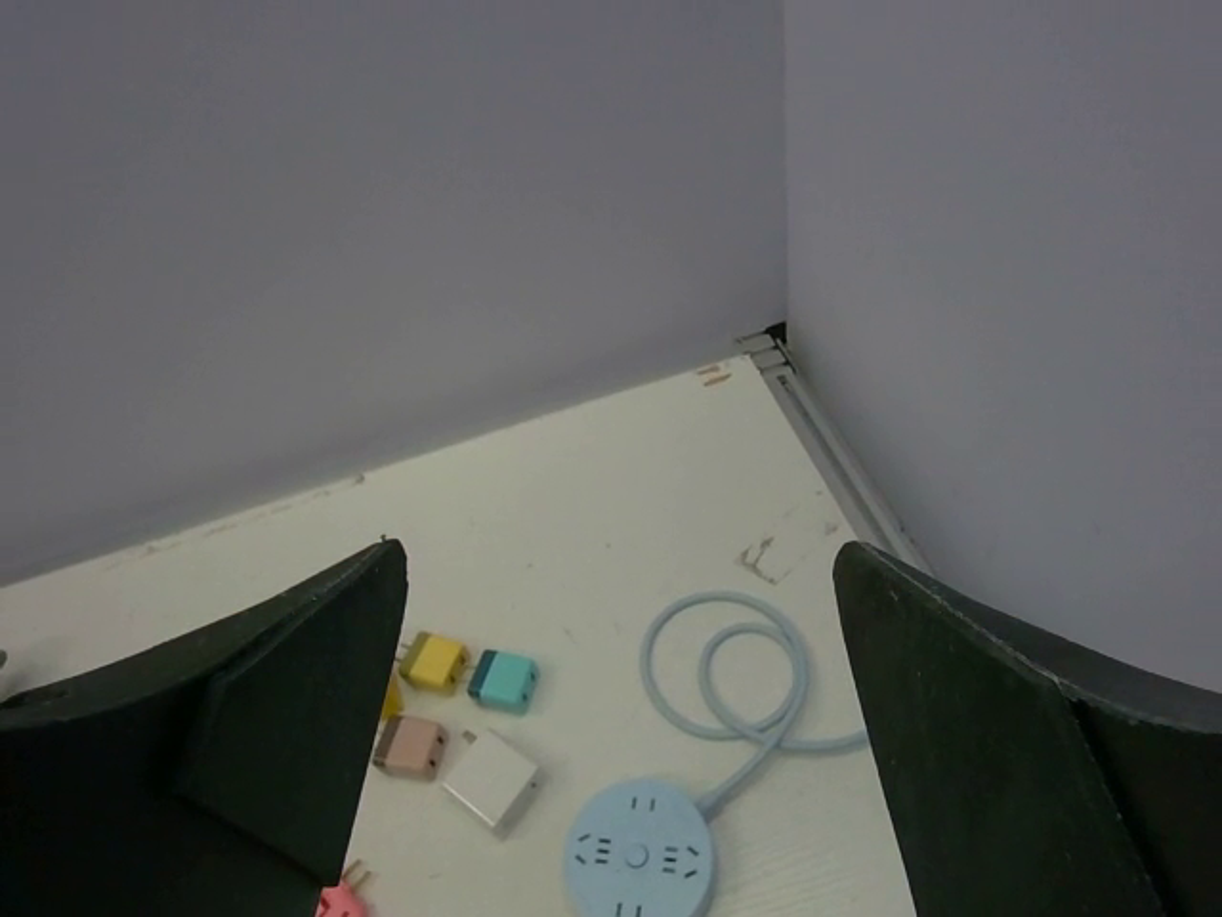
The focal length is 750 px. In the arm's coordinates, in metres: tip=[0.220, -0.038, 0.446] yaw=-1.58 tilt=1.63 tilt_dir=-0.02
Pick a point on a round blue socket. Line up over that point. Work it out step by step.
Round blue socket: at (638, 849)
Where the gripper would land: below the picture
Gap right in the picture ≈ -0.069 m
Gap up in the picture ≈ 0.070 m
Picture right, in the arm's axes = (cos(yaw), sin(yaw)) = (cos(-1.58), sin(-1.58)) = (-0.009, -1.000)
Picture up, in the arm's axes = (-sin(yaw), cos(yaw)) = (1.000, -0.009)
Move = gap right × picture right + gap up × picture up = -0.069 × (-0.009, -1.000) + 0.070 × (1.000, -0.009) = (0.071, 0.068) m
Goal = tip + move = (0.220, -0.038) + (0.071, 0.068) = (0.291, 0.030) m
Length of the move = √(0.071² + 0.068²) = 0.098 m
Lined up before moving (within 0.02 m)? 0.098 ≥ 0.02, so no
